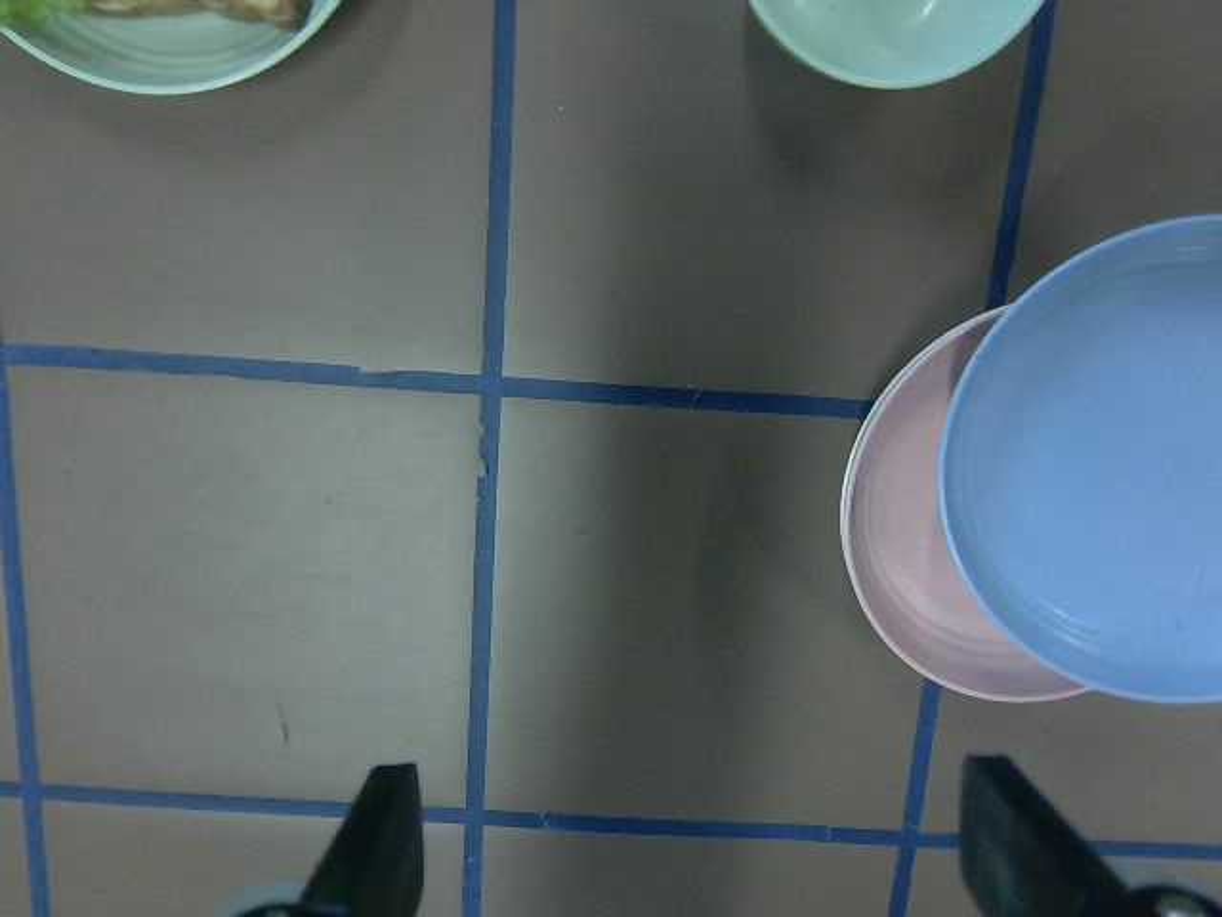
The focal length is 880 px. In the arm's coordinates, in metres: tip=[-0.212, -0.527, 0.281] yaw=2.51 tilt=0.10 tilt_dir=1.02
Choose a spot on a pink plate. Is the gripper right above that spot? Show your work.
Pink plate: pixel (919, 602)
Going straight down, the gripper lands at: (635, 455)
Error right in the picture ≈ 0.145 m
Error up in the picture ≈ -0.077 m
Picture right, in the arm's axes = (cos(yaw), sin(yaw)) = (cos(2.51), sin(2.51)) = (-0.807, 0.590)
Picture up, in the arm's axes = (-sin(yaw), cos(yaw)) = (-0.590, -0.807)
Move = error right × picture right + error up × picture up = 0.145 × (-0.807, 0.590) + (-0.077) × (-0.590, -0.807) = (-0.072, 0.148) m
New position = tip + move = (-0.212, -0.527) + (-0.072, 0.148) = (-0.284, -0.379) m
Distance to move = √((-0.072)² + 0.148²) = 0.165 m
Lined up (within 0.02 m)? 0.165 ≥ 0.02, so no
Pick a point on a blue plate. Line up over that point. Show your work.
Blue plate: pixel (1083, 421)
Going straight down, the gripper lands at: (635, 455)
Error right in the picture ≈ 0.222 m
Error up in the picture ≈ 0.016 m
Picture right, in the arm's axes = (cos(yaw), sin(yaw)) = (cos(2.51), sin(2.51)) = (-0.807, 0.590)
Picture up, in the arm's axes = (-sin(yaw), cos(yaw)) = (-0.590, -0.807)
Move = error right × picture right + error up × picture up = 0.222 × (-0.807, 0.590) + 0.016 × (-0.590, -0.807) = (-0.189, 0.118) m
New position = tip + move = (-0.212, -0.527) + (-0.189, 0.118) = (-0.401, -0.409) m
Distance to move = √((-0.189)² + 0.118²) = 0.223 m
Lined up to begin with (within 0.02 m)? 0.223 ≥ 0.02, so no
